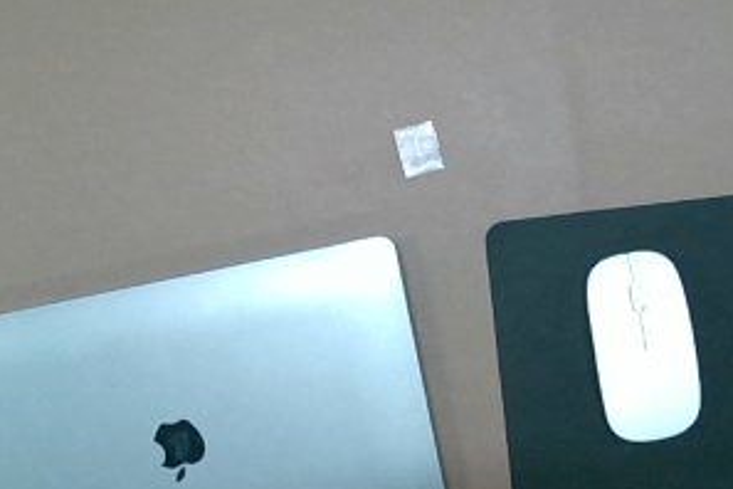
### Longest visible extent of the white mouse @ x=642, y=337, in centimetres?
Around 11.4 cm

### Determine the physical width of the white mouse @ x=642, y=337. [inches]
Around 2.3 in

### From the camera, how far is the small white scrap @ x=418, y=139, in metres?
Around 0.572 m

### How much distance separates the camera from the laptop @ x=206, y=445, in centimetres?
Around 58.5 cm

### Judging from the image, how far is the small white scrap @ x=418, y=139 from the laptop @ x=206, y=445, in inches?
Around 8.9 in

